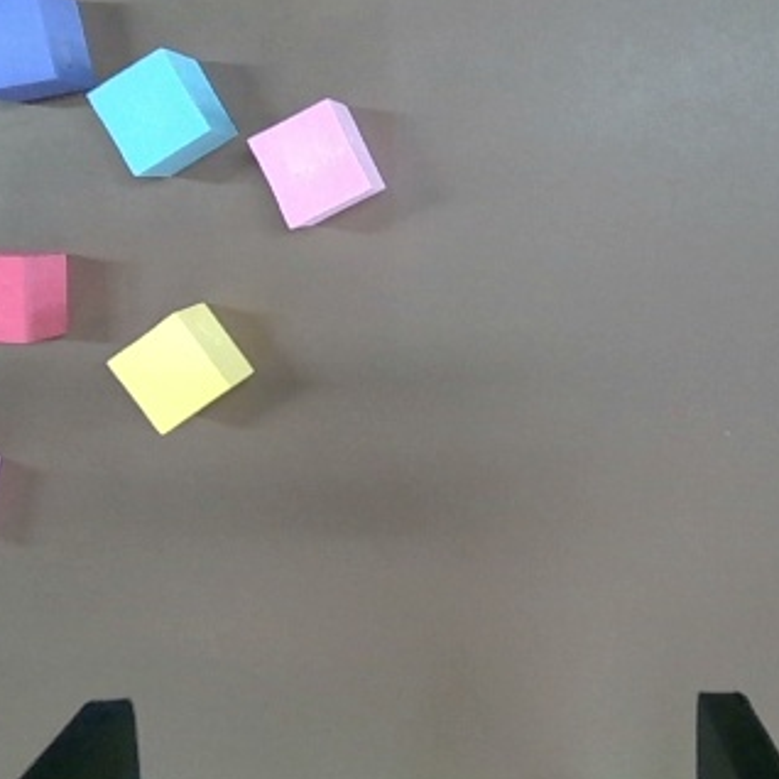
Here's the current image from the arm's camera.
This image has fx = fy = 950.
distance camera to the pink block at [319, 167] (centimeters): 60.6
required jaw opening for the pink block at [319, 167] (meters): 0.065
